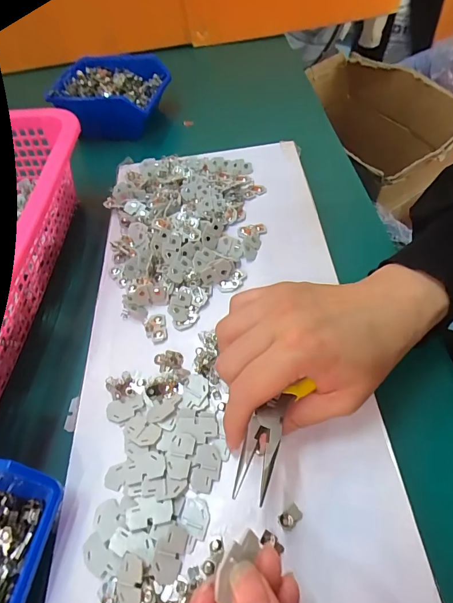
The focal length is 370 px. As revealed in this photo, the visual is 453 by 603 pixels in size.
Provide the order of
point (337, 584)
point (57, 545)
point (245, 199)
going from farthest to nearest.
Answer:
point (245, 199) > point (57, 545) > point (337, 584)

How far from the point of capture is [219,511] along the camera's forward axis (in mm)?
217

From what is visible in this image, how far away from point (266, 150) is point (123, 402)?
305mm

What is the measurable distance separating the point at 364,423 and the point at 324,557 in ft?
0.256

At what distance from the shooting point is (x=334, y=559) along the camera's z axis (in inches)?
7.69

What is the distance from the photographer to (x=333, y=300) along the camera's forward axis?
0.722ft

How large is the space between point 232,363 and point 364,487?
10.6 cm

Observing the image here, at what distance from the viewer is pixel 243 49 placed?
0.635m

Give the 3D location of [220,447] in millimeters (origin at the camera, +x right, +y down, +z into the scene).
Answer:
(-4, 93, 236)

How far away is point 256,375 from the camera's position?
201 millimetres

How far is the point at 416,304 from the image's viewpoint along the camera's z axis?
0.744ft

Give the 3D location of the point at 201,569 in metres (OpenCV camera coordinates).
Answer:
(-0.014, 0.146, 0.202)

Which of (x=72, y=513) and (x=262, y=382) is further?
(x=72, y=513)

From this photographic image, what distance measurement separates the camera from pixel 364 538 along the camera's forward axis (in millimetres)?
199

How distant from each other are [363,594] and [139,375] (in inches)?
7.35

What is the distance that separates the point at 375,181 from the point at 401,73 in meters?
0.325

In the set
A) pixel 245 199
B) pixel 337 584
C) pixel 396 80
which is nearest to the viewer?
pixel 337 584

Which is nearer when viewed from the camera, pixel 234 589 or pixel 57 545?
pixel 234 589

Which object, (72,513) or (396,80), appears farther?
(396,80)

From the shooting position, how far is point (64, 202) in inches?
14.86

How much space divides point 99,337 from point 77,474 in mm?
105

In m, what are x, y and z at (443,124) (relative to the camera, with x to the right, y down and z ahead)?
(0.519, -0.424, 0.875)

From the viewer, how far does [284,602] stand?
0.152 metres
